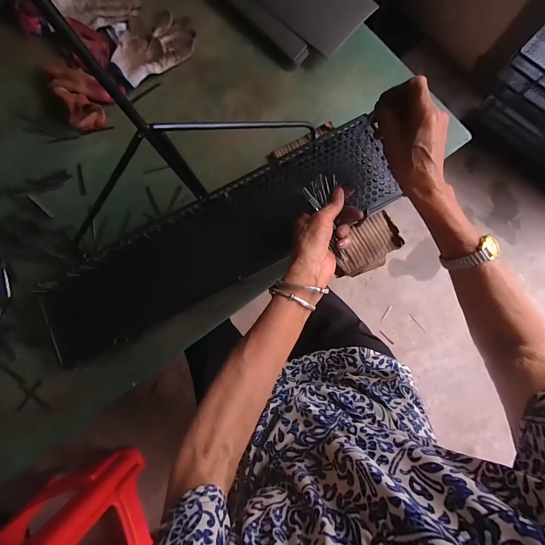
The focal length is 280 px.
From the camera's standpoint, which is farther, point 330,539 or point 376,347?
point 376,347

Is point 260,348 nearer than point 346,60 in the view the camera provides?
Yes

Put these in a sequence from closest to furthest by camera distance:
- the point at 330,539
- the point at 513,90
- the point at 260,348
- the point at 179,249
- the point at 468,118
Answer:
the point at 330,539 → the point at 260,348 → the point at 179,249 → the point at 513,90 → the point at 468,118

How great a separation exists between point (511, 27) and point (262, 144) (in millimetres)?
1113

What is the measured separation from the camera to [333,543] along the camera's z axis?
19.9cm

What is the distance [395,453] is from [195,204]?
0.408 metres

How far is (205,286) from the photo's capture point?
0.461m

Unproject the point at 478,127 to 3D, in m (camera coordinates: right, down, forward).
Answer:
(0.808, -0.567, 1.074)

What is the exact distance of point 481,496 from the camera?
200mm

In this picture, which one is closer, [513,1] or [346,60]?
[346,60]

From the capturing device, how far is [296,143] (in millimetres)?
508

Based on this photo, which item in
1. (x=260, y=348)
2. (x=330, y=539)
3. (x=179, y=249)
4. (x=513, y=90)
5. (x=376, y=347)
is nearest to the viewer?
(x=330, y=539)

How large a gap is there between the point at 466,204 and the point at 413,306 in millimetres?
531

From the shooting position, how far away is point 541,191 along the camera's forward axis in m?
1.109

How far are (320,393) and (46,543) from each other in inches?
34.84

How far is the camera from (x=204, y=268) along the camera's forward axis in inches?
17.91

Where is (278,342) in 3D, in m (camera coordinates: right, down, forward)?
(0.007, 0.078, 0.311)

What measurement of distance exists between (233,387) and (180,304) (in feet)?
0.727

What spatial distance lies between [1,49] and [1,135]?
7.15 inches

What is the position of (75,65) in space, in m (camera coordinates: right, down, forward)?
(-0.379, -0.399, 0.528)

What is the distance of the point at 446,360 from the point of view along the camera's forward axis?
101.0 cm

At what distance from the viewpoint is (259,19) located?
54.7 centimetres

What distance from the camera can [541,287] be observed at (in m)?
1.084
